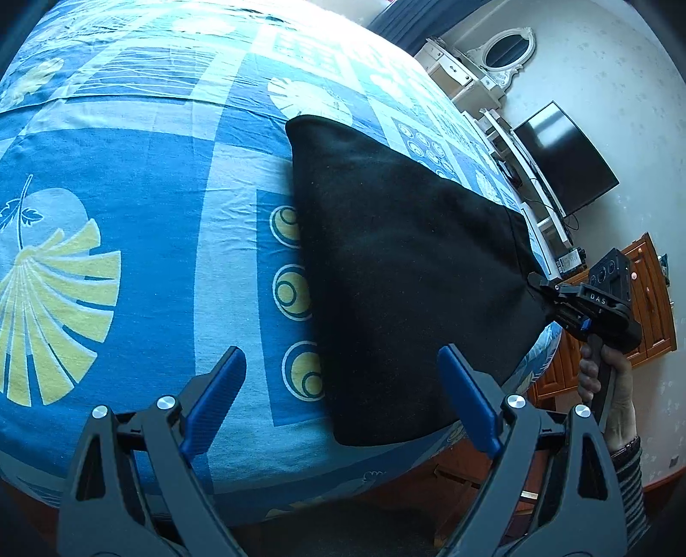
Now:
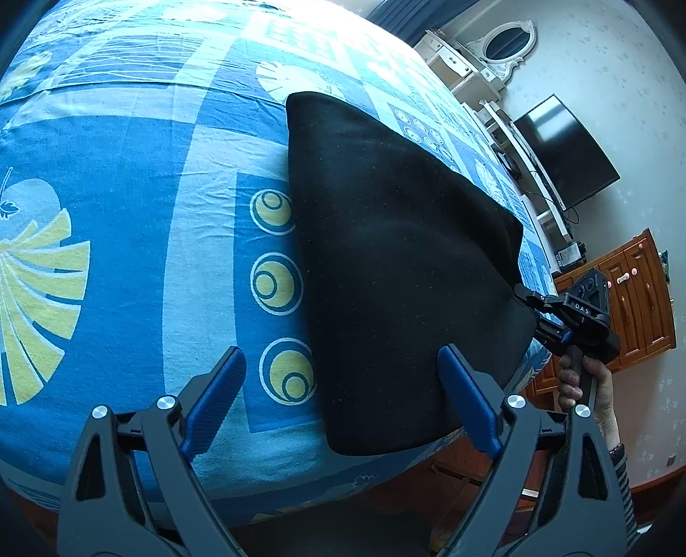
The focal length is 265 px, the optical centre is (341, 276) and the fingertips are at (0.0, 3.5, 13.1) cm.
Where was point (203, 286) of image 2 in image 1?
[231, 294]
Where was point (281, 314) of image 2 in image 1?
[300, 320]
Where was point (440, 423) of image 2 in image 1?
[444, 415]
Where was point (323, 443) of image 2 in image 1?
[332, 437]
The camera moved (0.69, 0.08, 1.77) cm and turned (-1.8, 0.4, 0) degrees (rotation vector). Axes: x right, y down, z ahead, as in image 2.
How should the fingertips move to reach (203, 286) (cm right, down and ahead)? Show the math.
In image 1: (231, 294)
Lens distortion: too large to triangulate
Estimated depth ≈ 11.9 cm
Right of the camera ≈ -6.9 cm
Down from the camera ≈ 0.5 cm
Offset = (right, down, depth) − fingertips = (-6.9, 0.5, 11.9) − (0.0, 3.5, 13.1) = (-6.9, -3.0, -1.2) cm
Would the fingertips close on that exact spot? no
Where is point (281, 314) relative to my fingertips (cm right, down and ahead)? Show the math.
In image 1: (300, 320)
Lens distortion: too large to triangulate
Estimated depth ≈ 13.8 cm
Right of the camera ≈ -3.3 cm
Down from the camera ≈ 2.0 cm
Offset = (right, down, depth) − fingertips = (-3.3, 2.0, 13.8) − (0.0, 3.5, 13.1) = (-3.3, -1.5, 0.7) cm
Would the fingertips close on that exact spot? maybe
